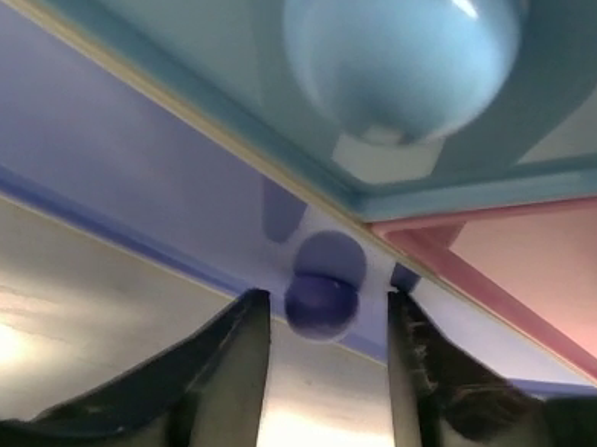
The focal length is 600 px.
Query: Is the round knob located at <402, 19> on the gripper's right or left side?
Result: right
